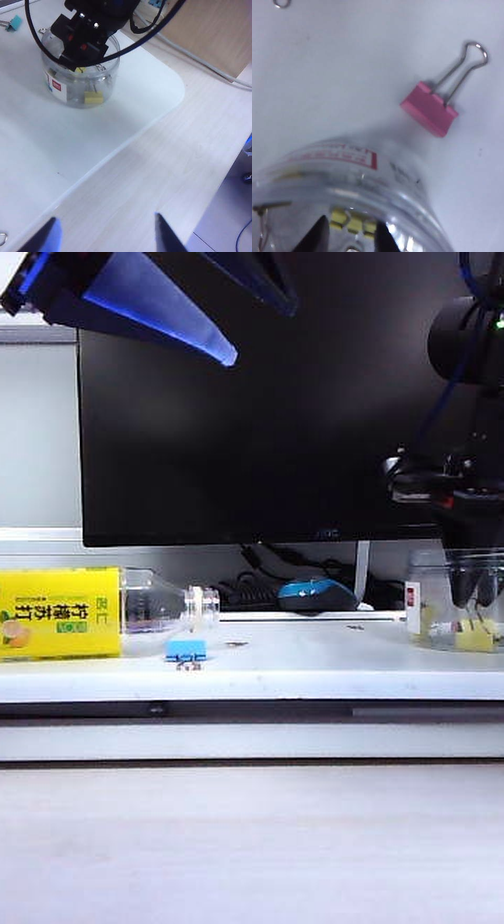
straight-line distance the surface at (387, 149) to the surface at (502, 187) (cm): 6.4
camera range to the pink clip at pixel (430, 108) (cm): 11.7
sensor-to-surface at (495, 163) distance (cm): 12.7
the surface at (355, 225) to the pink clip at pixel (430, 108) straight line (cm): 7.0
camera depth of the surface at (355, 225) (cm): 12.2
the surface at (273, 142) distance from the surface at (503, 33) (cm): 12.8
